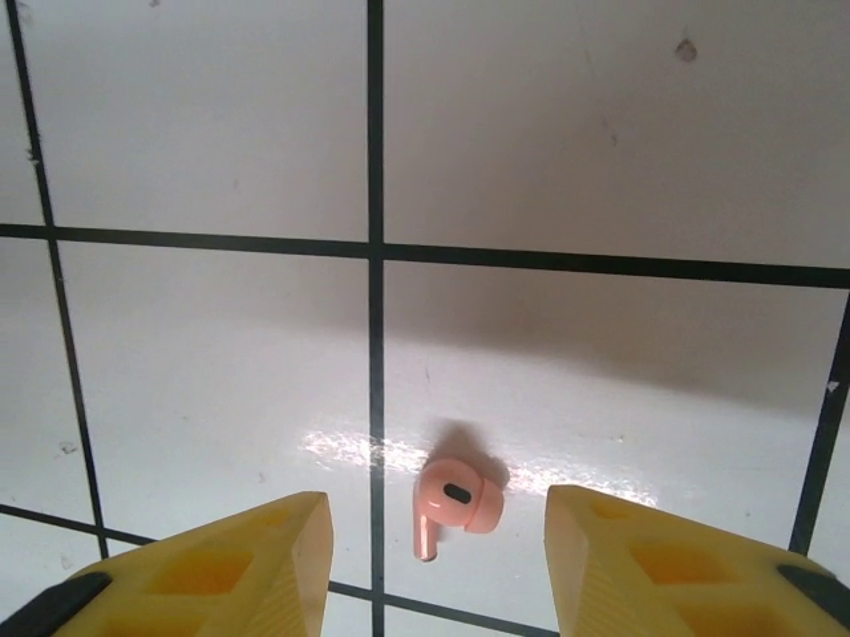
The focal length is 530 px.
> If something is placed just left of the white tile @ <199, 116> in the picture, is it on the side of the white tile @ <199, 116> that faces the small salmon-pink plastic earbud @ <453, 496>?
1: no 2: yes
1
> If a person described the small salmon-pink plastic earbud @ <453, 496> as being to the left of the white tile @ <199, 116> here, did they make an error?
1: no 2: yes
2
